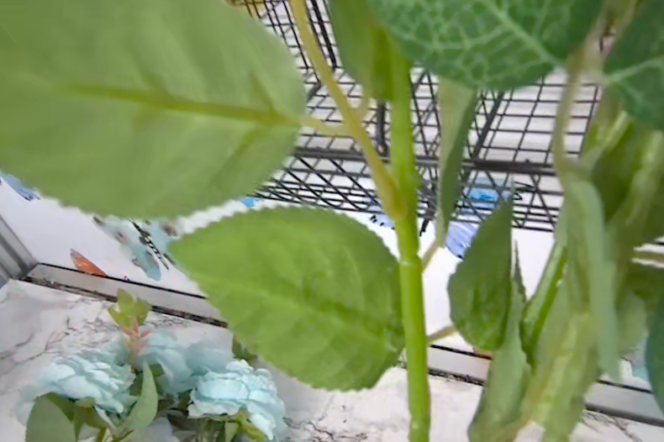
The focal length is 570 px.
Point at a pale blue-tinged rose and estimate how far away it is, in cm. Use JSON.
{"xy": [241, 388], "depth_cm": 44.1}
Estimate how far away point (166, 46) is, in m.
0.082
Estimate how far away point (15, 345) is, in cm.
63.3
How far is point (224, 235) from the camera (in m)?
0.109
